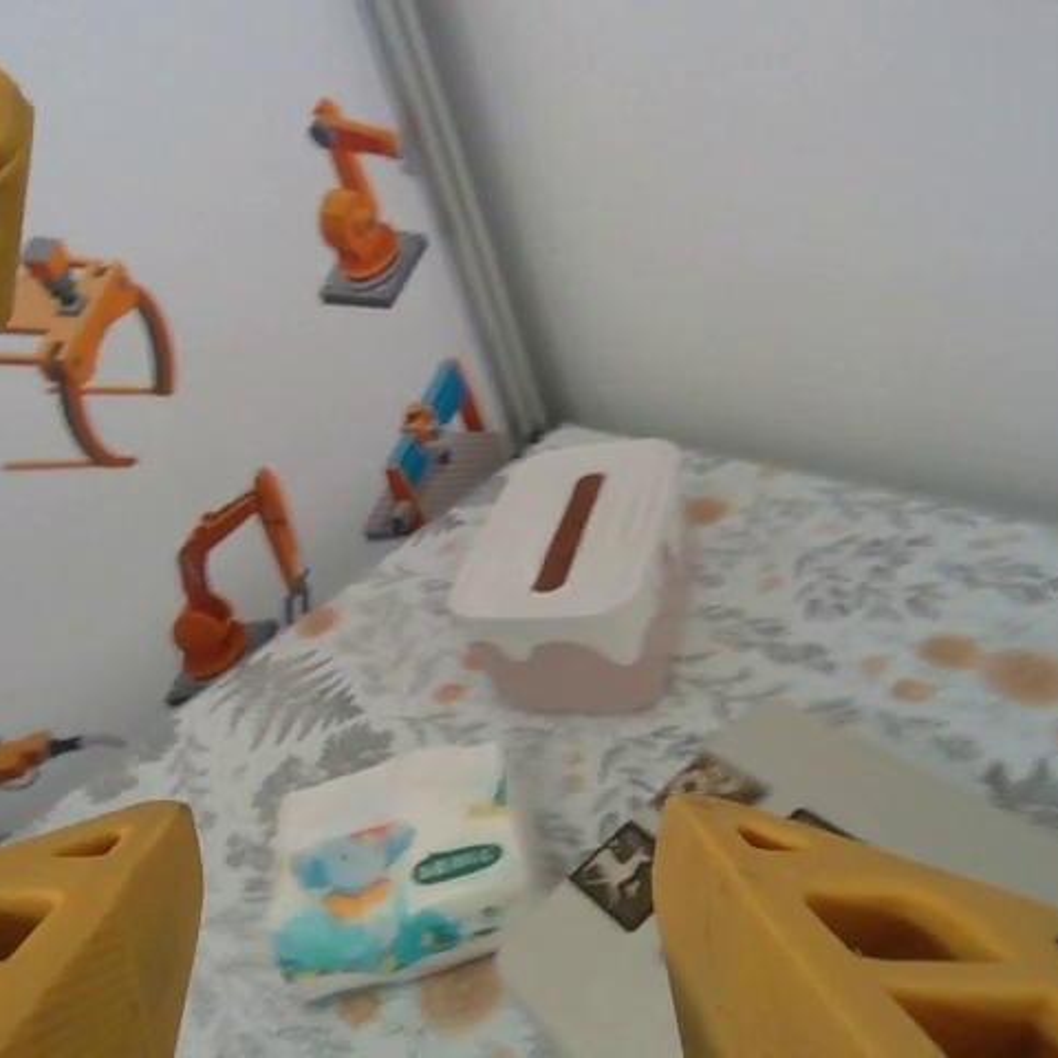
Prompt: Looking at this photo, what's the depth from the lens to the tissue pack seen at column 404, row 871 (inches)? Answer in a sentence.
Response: In this image, the depth of the tissue pack seen at column 404, row 871 is roughly 17.1 in.

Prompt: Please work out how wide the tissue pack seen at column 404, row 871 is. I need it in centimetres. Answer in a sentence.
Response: The estimated width of the tissue pack seen at column 404, row 871 is 14.2 cm.

